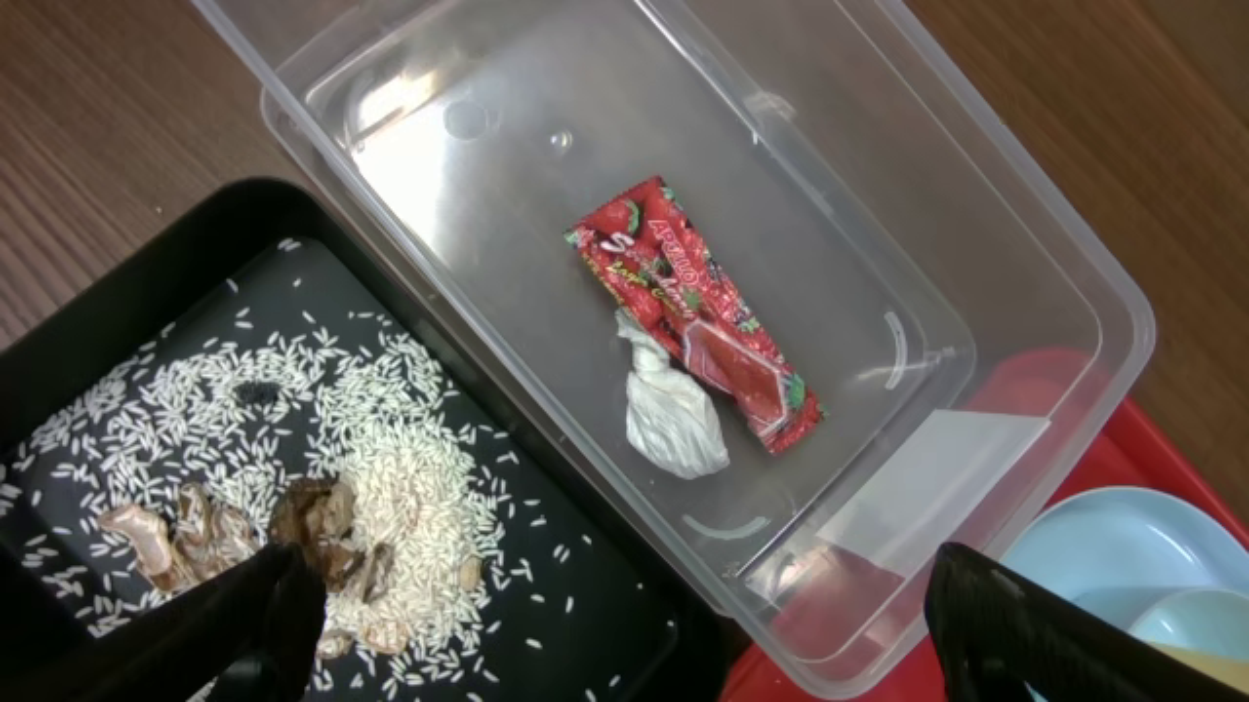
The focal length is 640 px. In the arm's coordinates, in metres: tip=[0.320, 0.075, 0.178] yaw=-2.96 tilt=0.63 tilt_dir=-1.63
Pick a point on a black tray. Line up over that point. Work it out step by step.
Black tray: pixel (635, 634)
Going straight down, the gripper lands at: (546, 491)
Error right in the picture ≈ 0.040 m
Error up in the picture ≈ -0.062 m
Picture right, in the arm's axes = (cos(yaw), sin(yaw)) = (cos(-2.96), sin(-2.96)) = (-0.984, -0.181)
Picture up, in the arm's axes = (-sin(yaw), cos(yaw)) = (0.181, -0.984)
Move = error right × picture right + error up × picture up = 0.040 × (-0.984, -0.181) + (-0.062) × (0.181, -0.984) = (-0.051, 0.054) m
Goal = tip + move = (0.320, 0.075) + (-0.051, 0.054) = (0.269, 0.129) m
Distance to move = √((-0.051)² + 0.054²) = 0.074 m
Lined up before moving (within 0.02 m)? 0.074 ≥ 0.02, so no
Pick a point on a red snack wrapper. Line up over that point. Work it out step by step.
Red snack wrapper: pixel (639, 244)
Going straight down, the gripper lands at: (546, 491)
Error right in the picture ≈ 0.036 m
Error up in the picture ≈ 0.109 m
Picture right, in the arm's axes = (cos(yaw), sin(yaw)) = (cos(-2.96), sin(-2.96)) = (-0.984, -0.181)
Picture up, in the arm's axes = (-sin(yaw), cos(yaw)) = (0.181, -0.984)
Move = error right × picture right + error up × picture up = 0.036 × (-0.984, -0.181) + 0.109 × (0.181, -0.984) = (-0.016, -0.114) m
Goal = tip + move = (0.320, 0.075) + (-0.016, -0.114) = (0.304, -0.039) m
Distance to move = √((-0.016)² + (-0.114)²) = 0.115 m
Lined up before moving (within 0.02 m)? 0.115 ≥ 0.02, so no
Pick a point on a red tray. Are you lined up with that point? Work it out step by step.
Red tray: pixel (1134, 457)
Going straight down, the gripper lands at: (546, 491)
Error right in the picture ≈ 0.312 m
Error up in the picture ≈ 0.018 m
Picture right, in the arm's axes = (cos(yaw), sin(yaw)) = (cos(-2.96), sin(-2.96)) = (-0.984, -0.181)
Picture up, in the arm's axes = (-sin(yaw), cos(yaw)) = (0.181, -0.984)
Move = error right × picture right + error up × picture up = 0.312 × (-0.984, -0.181) + 0.018 × (0.181, -0.984) = (-0.304, -0.074) m
Goal = tip + move = (0.320, 0.075) + (-0.304, -0.074) = (0.016, 0.001) m
Distance to move = √((-0.304)² + (-0.074)²) = 0.313 m
Lined up (within 0.02 m)? 0.313 ≥ 0.02, so no
